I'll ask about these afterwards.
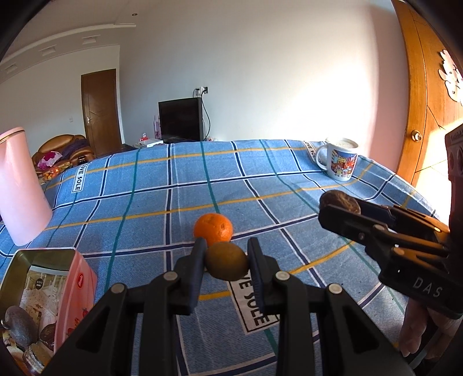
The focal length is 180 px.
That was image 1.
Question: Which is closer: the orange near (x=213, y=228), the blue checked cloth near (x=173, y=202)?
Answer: The orange is closest.

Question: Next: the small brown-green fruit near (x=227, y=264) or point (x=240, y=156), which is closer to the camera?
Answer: The small brown-green fruit near (x=227, y=264) is closer.

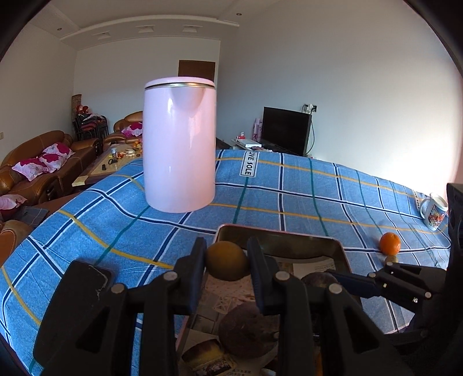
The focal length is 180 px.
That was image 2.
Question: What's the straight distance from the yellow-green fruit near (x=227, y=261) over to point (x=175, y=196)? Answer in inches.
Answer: I get 8 in.

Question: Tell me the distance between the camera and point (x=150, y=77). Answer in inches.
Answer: Its depth is about 118 in.

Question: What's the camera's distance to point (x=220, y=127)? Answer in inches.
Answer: About 150 in from the camera.

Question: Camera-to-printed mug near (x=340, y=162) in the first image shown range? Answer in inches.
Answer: About 14 in from the camera.

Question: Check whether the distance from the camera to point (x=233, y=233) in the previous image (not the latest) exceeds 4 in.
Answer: Yes

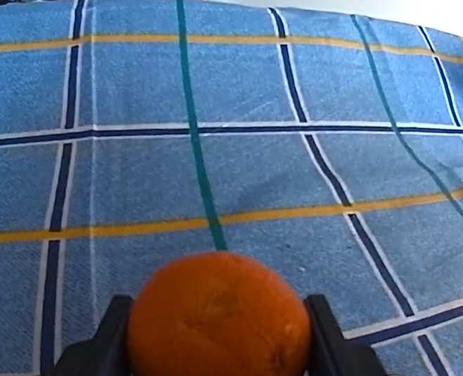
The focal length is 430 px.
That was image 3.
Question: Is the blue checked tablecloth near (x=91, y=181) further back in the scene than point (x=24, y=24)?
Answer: No

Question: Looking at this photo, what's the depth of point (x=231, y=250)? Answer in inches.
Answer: It's 8 in away.

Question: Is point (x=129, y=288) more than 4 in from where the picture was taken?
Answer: Yes

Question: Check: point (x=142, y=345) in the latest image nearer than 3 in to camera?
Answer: No

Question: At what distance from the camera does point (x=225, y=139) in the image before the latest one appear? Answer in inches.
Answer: The camera is 145 in from point (x=225, y=139) in the image before the latest one.

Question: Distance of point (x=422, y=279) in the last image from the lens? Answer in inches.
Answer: I'd say 8 in.

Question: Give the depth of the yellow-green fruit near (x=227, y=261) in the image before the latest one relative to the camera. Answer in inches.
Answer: Approximately 4 in.

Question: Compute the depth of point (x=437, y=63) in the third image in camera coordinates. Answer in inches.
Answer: About 14 in from the camera.

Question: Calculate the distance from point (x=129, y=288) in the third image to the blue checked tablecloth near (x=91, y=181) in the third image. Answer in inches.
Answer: Just about 3 in.

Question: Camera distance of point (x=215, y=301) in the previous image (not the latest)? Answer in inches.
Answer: 6 in from the camera.

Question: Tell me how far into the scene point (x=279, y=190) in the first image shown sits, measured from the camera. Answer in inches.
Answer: I'd say 13 in.

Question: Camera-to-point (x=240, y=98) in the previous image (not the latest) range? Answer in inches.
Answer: Roughly 110 in from the viewpoint.

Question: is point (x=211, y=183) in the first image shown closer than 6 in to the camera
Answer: No

